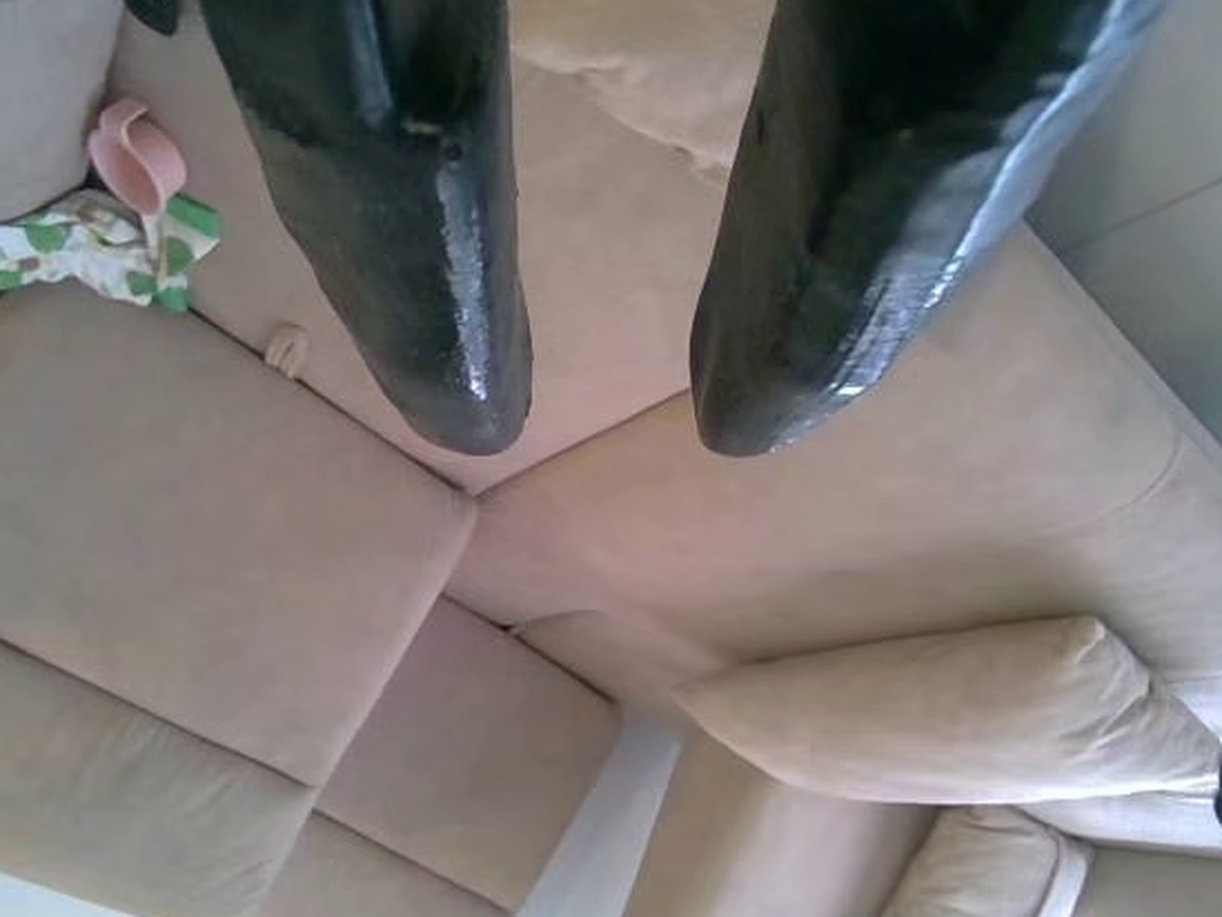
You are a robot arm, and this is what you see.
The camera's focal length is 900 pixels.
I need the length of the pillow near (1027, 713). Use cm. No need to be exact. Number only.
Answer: 51
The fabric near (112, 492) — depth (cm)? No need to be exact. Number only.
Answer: 97
